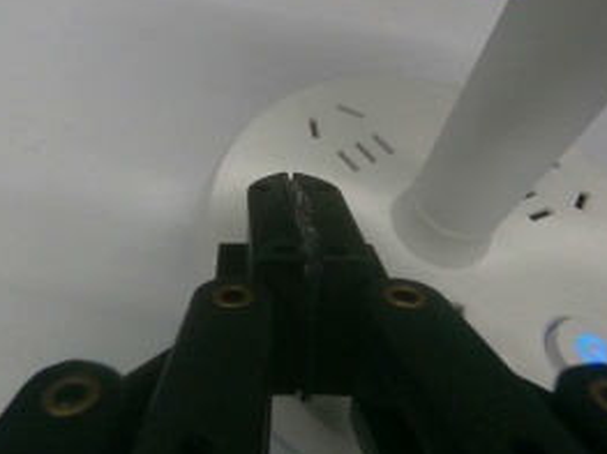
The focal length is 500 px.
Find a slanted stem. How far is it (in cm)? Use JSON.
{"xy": [557, 63], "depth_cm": 7.5}
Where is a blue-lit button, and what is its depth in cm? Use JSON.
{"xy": [594, 351], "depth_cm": 10.5}
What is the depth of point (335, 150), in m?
0.14
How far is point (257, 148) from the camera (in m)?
0.14
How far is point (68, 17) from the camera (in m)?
0.21
